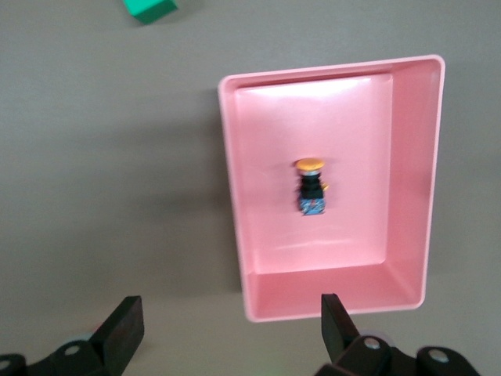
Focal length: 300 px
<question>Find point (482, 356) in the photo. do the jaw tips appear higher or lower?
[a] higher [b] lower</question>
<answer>[a] higher</answer>
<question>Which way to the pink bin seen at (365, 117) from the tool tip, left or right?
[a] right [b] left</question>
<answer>[a] right</answer>
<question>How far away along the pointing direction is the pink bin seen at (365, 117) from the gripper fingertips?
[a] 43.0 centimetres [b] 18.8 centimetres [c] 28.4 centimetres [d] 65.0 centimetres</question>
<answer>[c] 28.4 centimetres</answer>
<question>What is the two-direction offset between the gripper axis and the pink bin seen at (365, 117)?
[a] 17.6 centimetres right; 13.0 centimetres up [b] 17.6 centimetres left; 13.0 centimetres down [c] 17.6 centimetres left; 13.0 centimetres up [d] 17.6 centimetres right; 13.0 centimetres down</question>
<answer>[a] 17.6 centimetres right; 13.0 centimetres up</answer>
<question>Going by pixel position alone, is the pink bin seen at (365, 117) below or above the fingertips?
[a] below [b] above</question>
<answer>[b] above</answer>
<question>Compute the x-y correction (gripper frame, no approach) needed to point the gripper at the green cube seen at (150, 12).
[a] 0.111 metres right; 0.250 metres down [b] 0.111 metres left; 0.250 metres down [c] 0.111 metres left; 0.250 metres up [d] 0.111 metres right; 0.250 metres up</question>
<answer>[c] 0.111 metres left; 0.250 metres up</answer>
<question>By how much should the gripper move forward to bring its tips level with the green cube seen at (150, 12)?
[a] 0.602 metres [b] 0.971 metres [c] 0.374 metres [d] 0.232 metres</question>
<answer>[d] 0.232 metres</answer>
